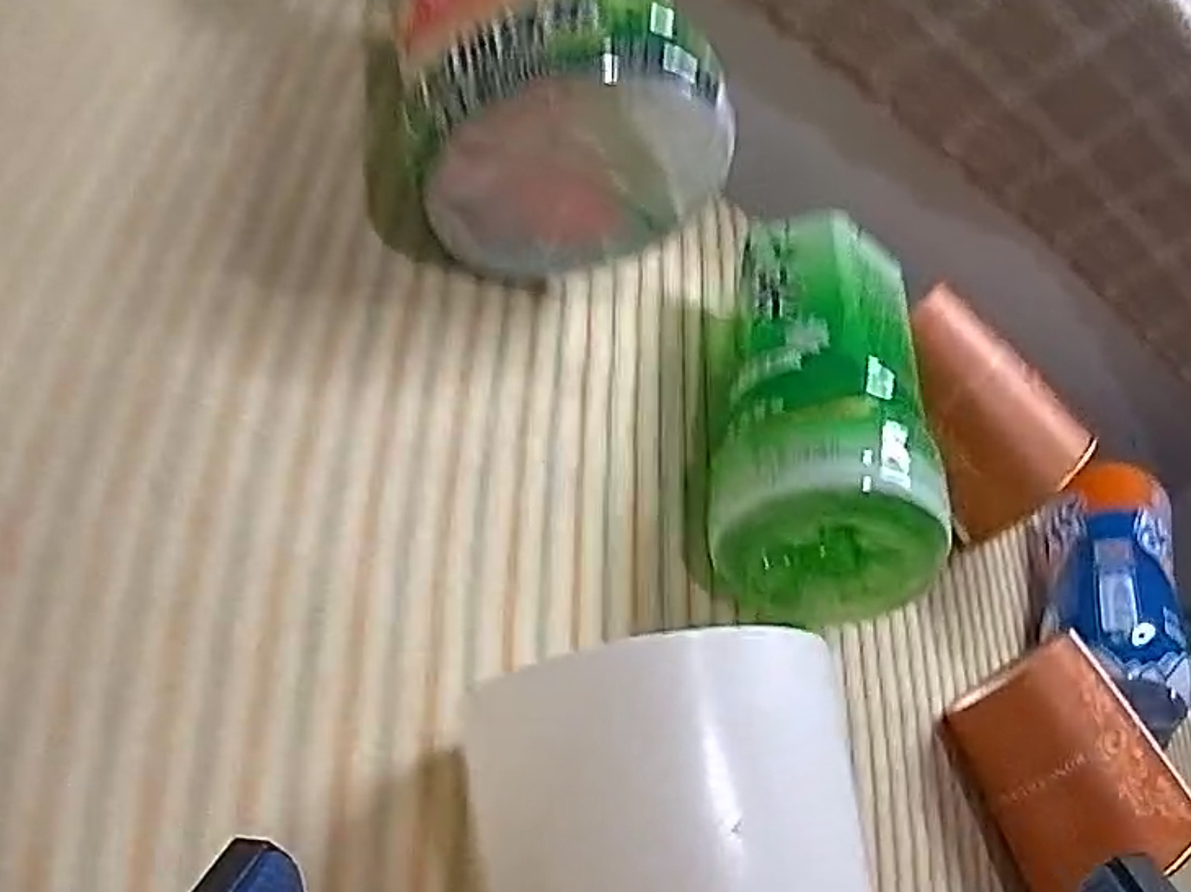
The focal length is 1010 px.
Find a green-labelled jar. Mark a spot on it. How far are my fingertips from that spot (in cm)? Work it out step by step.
Where the fingertips would meet: at (676, 843), depth ≈ 13.1 cm
Green-labelled jar: at (824, 503), depth ≈ 25.1 cm
Forward = object depth - fingertip depth = 25.1 - 13.1 = 12.0 cm
Right of the fingertips ≈ 3.7 cm
Down from the fingertips ≈ -5.4 cm
Straight-line distance = √(forward² + right² + down²) = √(12.0² + 3.7² + (-5.4)²) = 13.7 cm
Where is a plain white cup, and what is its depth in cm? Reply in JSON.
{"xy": [661, 798], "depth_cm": 15.8}
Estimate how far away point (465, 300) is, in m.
0.261
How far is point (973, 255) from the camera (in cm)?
46.6
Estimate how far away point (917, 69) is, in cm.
36.3
